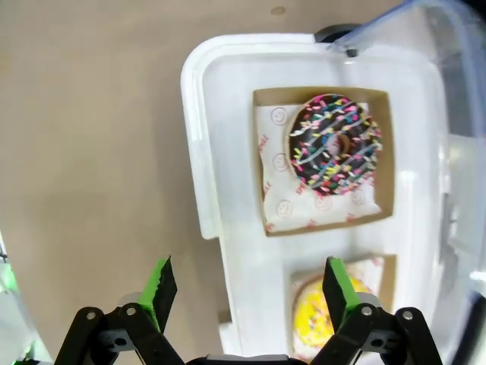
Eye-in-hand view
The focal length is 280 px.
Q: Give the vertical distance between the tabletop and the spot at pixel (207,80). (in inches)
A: 0.7 inches.
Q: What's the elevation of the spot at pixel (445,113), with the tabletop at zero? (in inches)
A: 0.7 inches.
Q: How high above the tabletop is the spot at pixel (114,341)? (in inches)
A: 7.0 inches.
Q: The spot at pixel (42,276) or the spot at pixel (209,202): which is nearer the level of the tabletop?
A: The spot at pixel (42,276).
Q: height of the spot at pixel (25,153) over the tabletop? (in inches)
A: 0.0 inches.
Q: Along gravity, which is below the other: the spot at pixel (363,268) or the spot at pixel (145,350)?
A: The spot at pixel (363,268).
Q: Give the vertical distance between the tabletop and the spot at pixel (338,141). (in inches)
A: 1.4 inches.
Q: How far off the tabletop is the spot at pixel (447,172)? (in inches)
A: 0.7 inches.
